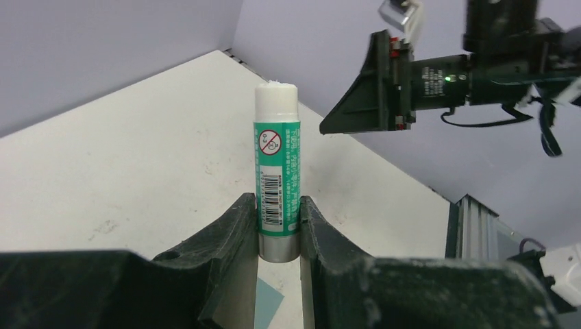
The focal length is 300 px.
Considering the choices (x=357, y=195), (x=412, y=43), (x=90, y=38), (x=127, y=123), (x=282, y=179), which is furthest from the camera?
(x=357, y=195)

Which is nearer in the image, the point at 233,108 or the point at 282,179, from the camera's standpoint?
the point at 282,179

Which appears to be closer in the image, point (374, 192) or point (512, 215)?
point (374, 192)

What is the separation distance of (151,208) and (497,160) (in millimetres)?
728

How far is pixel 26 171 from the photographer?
15.74 inches

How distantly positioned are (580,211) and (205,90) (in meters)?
0.875

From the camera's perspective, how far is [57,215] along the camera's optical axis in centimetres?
37.9

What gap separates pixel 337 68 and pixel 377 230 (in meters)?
0.402

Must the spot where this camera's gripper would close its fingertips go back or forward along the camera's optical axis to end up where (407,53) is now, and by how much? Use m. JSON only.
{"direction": "forward", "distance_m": 0.166}

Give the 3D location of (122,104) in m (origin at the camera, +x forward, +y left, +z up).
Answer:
(0.536, 0.303, 0.116)

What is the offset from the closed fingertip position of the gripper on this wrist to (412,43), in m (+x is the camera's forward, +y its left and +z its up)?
(0.188, -0.146, 0.160)

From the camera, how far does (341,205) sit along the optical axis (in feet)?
1.887

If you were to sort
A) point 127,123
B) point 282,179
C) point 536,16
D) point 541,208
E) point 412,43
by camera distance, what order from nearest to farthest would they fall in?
point 282,179 < point 536,16 < point 412,43 < point 127,123 < point 541,208

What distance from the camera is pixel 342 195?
1.949ft

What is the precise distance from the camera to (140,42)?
54.6 cm

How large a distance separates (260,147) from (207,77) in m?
0.627

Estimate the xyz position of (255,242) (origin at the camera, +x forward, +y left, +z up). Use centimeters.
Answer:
(8.5, 1.0, -2.2)

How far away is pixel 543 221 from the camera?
2.296ft

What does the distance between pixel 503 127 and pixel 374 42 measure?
506mm

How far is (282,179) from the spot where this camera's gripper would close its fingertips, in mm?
34

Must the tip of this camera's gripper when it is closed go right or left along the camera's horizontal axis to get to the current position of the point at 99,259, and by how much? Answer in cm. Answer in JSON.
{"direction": "left", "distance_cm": 1.6}

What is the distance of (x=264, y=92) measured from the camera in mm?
114

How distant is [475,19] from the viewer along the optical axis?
0.897 ft

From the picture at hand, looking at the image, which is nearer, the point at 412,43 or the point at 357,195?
the point at 412,43

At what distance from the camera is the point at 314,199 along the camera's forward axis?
560 millimetres

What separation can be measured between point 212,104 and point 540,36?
1.747 ft

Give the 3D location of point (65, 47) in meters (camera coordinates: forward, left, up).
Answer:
(0.428, 0.327, 0.176)
